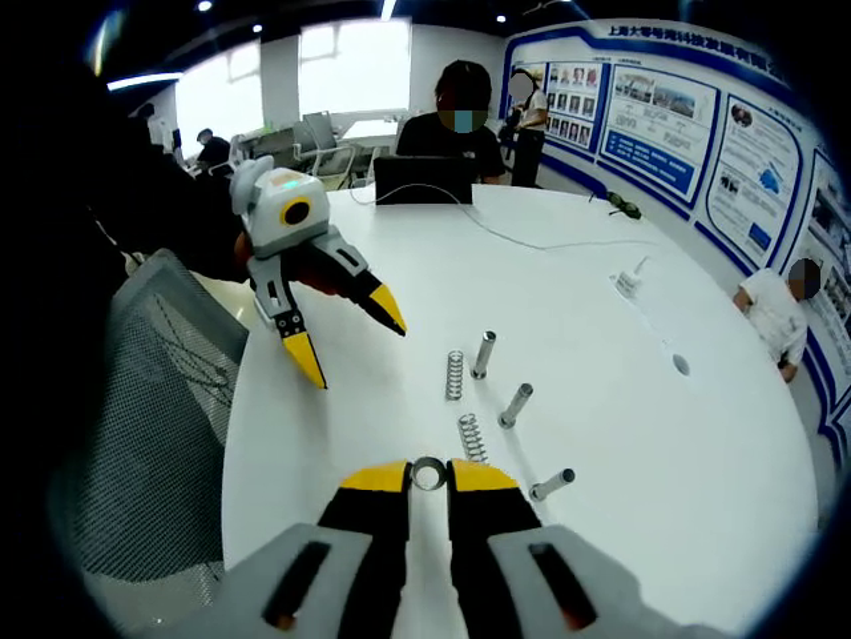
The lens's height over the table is 24 centimeters.
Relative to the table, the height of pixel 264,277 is 11 centimeters.
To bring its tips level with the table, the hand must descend 10 centimeters.
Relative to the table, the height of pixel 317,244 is 11 centimeters.
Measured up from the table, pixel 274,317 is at 9 centimeters.
